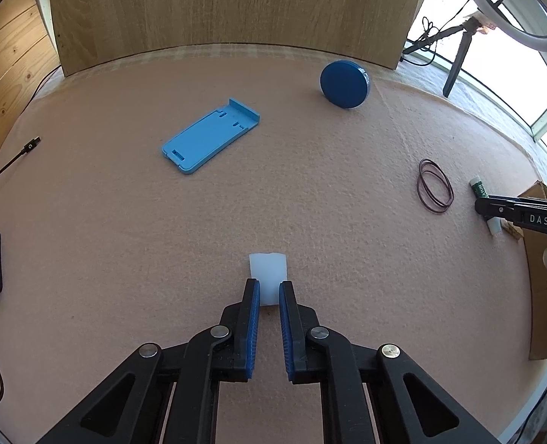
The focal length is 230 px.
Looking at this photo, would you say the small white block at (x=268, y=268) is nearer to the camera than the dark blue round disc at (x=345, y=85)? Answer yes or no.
yes
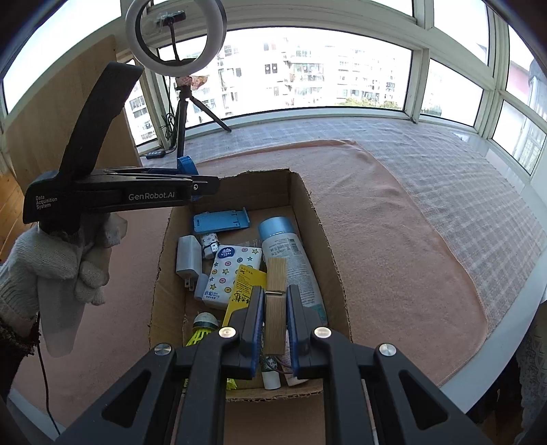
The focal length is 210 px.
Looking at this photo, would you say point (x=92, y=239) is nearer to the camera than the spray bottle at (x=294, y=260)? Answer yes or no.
yes
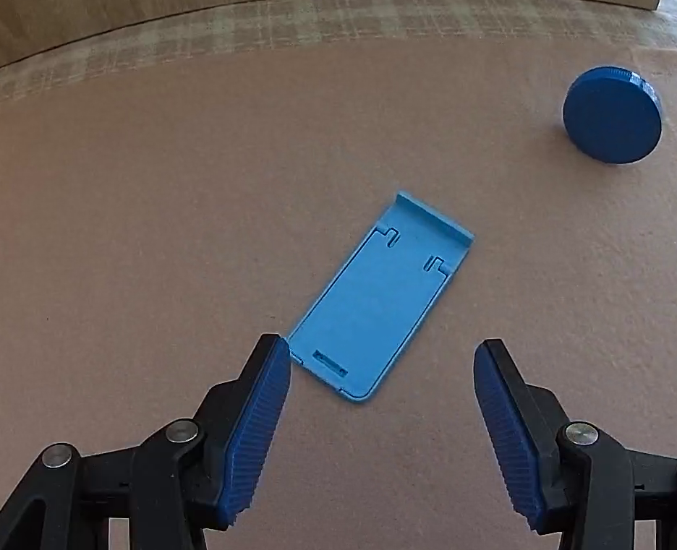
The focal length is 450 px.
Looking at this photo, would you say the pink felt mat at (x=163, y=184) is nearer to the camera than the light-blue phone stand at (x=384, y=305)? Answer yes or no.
no
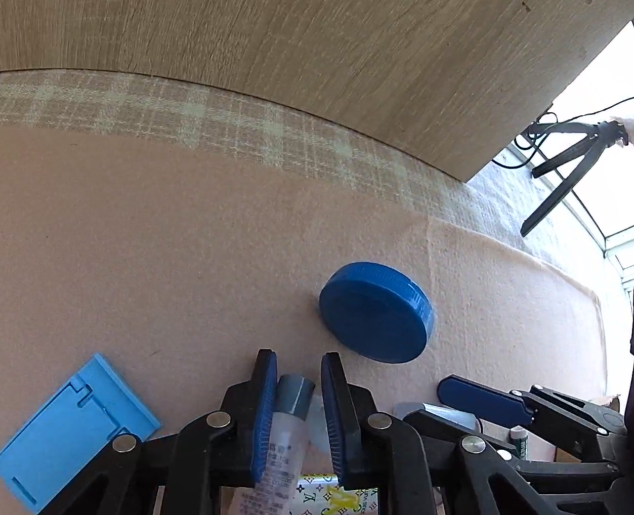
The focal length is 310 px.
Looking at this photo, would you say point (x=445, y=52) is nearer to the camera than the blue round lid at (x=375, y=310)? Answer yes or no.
no
